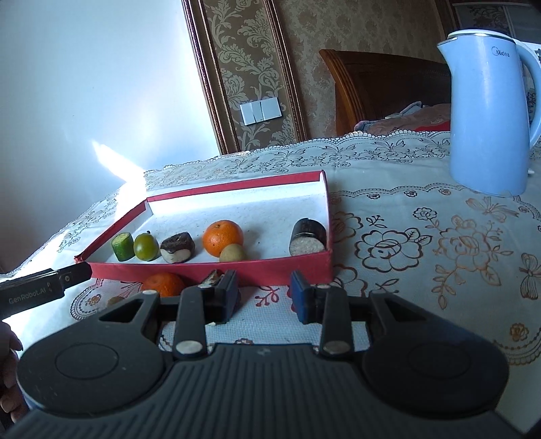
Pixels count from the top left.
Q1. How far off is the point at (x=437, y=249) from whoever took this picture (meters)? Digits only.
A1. 0.193

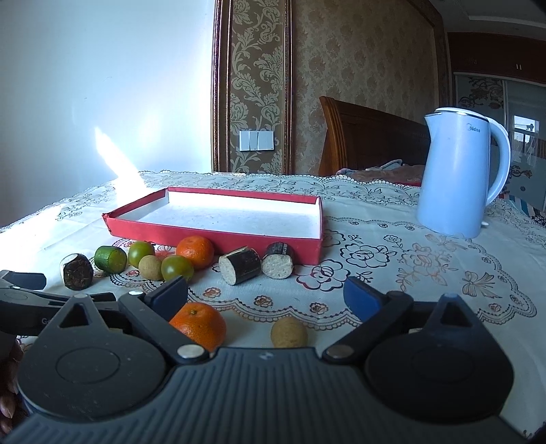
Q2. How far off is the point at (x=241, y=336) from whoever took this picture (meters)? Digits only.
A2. 0.189

